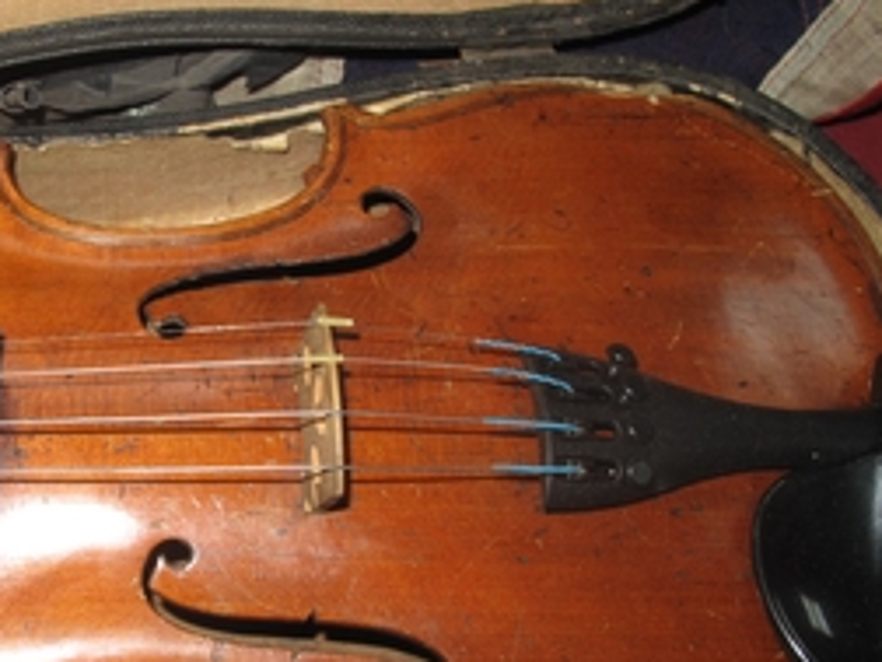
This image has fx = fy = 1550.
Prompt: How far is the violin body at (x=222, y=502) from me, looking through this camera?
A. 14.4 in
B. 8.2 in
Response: A

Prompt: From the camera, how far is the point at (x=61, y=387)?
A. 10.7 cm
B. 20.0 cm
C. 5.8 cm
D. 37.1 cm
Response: D

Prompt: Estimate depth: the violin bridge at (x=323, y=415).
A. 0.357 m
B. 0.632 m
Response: A

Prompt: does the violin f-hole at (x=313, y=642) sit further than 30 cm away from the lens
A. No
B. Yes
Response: B

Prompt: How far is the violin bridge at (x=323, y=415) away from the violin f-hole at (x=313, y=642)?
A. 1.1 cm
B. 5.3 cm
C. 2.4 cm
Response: B

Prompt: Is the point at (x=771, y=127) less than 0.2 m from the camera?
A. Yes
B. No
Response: B

